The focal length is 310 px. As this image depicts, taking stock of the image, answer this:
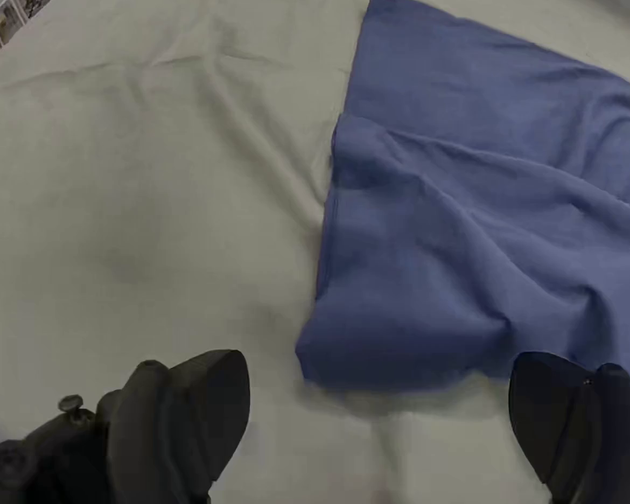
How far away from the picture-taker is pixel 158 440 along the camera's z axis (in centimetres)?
5.8

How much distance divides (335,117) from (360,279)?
0.340ft

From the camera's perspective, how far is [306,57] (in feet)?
0.651

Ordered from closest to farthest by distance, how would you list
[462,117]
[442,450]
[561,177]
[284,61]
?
[442,450]
[561,177]
[462,117]
[284,61]

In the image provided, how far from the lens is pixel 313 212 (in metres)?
0.160

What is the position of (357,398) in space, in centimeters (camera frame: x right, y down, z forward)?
(1.7, 6.8, 13.2)

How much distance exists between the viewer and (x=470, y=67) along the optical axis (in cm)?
19.0

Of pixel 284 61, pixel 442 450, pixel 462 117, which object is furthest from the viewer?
pixel 284 61

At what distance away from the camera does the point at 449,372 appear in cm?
12.9

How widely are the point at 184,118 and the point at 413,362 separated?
203 mm

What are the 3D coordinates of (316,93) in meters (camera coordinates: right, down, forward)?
(-0.002, -0.104, 0.186)

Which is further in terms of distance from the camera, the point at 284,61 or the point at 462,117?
the point at 284,61

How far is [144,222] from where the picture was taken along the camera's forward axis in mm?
167

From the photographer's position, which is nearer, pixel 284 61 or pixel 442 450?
pixel 442 450

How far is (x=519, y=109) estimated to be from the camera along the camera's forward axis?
6.91 inches

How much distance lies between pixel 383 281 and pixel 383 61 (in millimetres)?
165

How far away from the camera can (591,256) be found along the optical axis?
13.4 centimetres

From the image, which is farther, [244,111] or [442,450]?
[244,111]

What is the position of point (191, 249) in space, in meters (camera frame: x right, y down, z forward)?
(-0.068, 0.000, 0.161)

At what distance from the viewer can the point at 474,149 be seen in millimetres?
166

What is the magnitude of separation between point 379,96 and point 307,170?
0.245 ft

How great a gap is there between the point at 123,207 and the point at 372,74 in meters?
0.190
